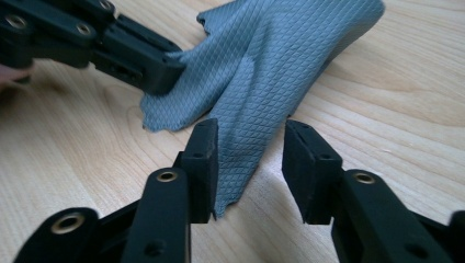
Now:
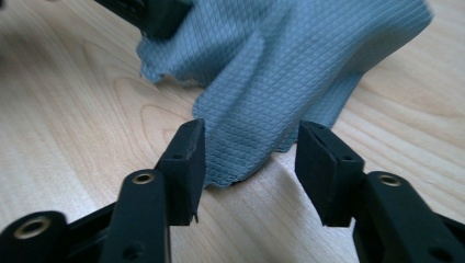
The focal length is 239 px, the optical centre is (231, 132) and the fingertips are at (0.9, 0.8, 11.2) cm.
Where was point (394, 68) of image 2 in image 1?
[356, 52]
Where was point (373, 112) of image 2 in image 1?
[334, 93]
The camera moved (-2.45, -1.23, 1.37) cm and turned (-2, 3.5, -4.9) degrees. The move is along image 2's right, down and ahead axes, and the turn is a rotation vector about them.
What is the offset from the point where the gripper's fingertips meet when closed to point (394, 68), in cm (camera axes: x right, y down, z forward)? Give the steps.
Match in image 1: (356, 52)
Lens distortion: small
Without the rotation = (356, 52) rotated by (2, -3.5, 4.9) degrees = (346, 55)
Disparity in x = 346 - 394 = -48 px
Pixels from centre = 346 - 231 = 115 px
Depth = (focal length * move right - pixels from centre * move ahead) / disparity = (239 * (-2.45) - 115 * 1.37) / (-48) = (-585.55 - 157.55) / (-48) = -743.1 / (-48) = 15.5 cm
Right of the camera = (x - centre x) * depth / focal length = (394 - 231) * 15.5 / 239 = 10.6 cm
Down from the camera = (y - centre y) * depth / focal length = (68 - 132) * 15.5 / 239 = -4.2 cm
Offset = (right, down, depth) - fingertips = (10.6, -4.2, 15.5) - (0.9, 0.8, 11.2) = (9.7, -5.0, 4.3) cm
Would closing now pinch that exact spot? no
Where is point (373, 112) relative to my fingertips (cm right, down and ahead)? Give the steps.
Match in image 1: (334, 93)
Lens distortion: small
Without the rotation = (334, 93) rotated by (2, -3.5, 4.9) degrees = (321, 94)
Disparity in x = 321 - 373 = -52 px
Pixels from centre = 321 - 231 = 90 px
Depth = (focal length * move right - pixels from centre * move ahead) / disparity = (239 * (-2.45) - 90 * 1.37) / (-52) = (-585.55 - 123.3) / (-52) = -708.85 / (-52) = 13.6 cm
Right of the camera = (x - centre x) * depth / focal length = (373 - 231) * 13.6 / 239 = 8.1 cm
Down from the camera = (y - centre y) * depth / focal length = (112 - 132) * 13.6 / 239 = -1.1 cm
Offset = (right, down, depth) - fingertips = (8.1, -1.1, 13.6) - (0.9, 0.8, 11.2) = (7.2, -1.9, 2.4) cm
Would closing now pinch that exact spot? no
